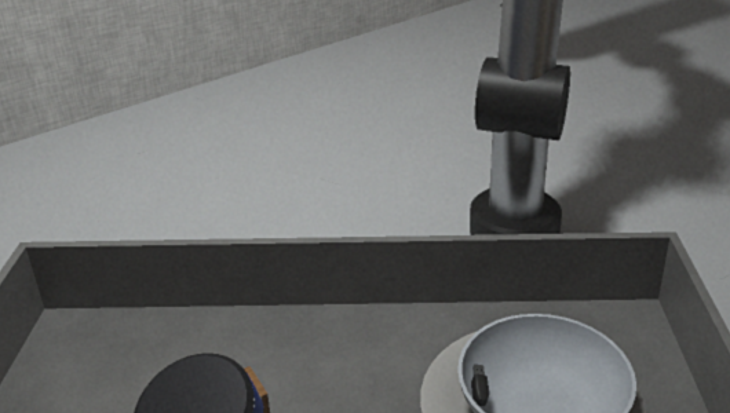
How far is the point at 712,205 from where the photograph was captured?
0.886 meters

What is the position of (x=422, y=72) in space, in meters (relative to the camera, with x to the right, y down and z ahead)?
(0.090, -0.210, 1.232)

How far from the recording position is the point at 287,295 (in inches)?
29.98

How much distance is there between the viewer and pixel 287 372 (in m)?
0.693

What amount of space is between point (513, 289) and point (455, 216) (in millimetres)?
159

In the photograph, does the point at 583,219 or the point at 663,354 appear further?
the point at 583,219

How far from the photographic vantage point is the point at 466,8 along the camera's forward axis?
147.6cm

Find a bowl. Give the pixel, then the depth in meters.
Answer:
[548, 382], 0.658 meters

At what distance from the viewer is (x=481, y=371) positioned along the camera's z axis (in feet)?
2.082

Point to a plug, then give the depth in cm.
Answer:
(480,386), 61.9 cm

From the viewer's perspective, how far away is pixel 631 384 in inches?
23.78

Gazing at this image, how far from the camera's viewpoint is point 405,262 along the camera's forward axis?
73.6cm

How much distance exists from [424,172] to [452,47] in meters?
0.416

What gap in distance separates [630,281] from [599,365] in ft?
0.405

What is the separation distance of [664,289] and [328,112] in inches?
21.79

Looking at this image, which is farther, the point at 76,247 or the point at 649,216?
the point at 649,216

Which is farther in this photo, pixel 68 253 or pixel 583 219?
pixel 583 219

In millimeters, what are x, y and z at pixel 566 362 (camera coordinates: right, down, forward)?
(169, 130, 665)

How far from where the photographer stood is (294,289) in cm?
75.8
